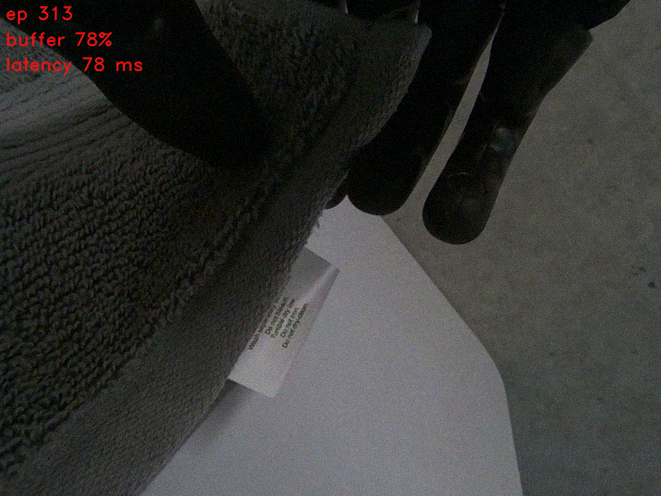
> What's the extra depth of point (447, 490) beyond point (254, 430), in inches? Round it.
4 in.
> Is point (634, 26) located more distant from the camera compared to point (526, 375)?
No.
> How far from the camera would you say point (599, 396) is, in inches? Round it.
22 in.
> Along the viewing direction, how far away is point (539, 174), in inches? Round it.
20 in.
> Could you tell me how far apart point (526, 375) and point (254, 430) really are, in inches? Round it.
20 in.
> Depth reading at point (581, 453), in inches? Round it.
24 in.
